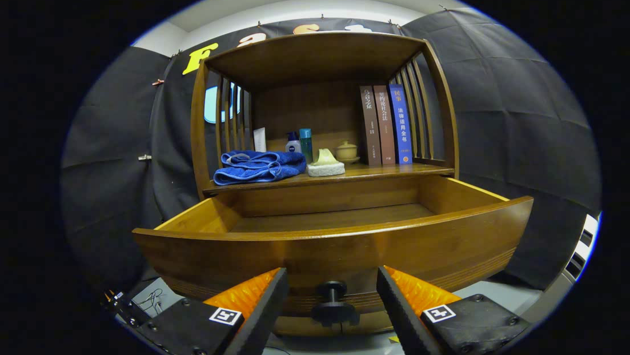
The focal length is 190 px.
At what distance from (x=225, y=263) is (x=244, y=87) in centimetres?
66.2

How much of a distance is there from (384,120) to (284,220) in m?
0.402

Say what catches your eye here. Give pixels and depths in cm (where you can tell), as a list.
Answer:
- teal cylindrical bottle (305, 143): 59.2 cm
- folded blue towel (259, 166): 38.5 cm
- brown wooden cabinet (397, 170)
- small beige lidded pot (346, 151): 56.4 cm
- brown wooden drawer (333, 251): 13.4 cm

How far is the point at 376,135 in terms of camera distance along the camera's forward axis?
0.488m

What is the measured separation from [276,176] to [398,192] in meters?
0.279

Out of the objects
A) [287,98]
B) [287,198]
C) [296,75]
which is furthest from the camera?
[287,98]

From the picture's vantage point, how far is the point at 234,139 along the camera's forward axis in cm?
52.6

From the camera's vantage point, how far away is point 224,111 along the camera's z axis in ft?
1.592

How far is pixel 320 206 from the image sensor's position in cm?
42.8

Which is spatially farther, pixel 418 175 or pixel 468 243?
pixel 418 175

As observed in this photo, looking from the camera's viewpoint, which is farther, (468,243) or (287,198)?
(287,198)

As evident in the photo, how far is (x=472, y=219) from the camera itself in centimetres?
12.4

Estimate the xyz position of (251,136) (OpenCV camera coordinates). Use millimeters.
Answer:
(-228, -172, 631)

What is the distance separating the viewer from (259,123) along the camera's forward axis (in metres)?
0.674

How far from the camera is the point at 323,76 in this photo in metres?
0.571

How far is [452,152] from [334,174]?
0.801 ft

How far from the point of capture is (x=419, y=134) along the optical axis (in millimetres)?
442

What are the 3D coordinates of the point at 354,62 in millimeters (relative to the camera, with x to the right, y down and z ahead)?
(107, -409, 460)
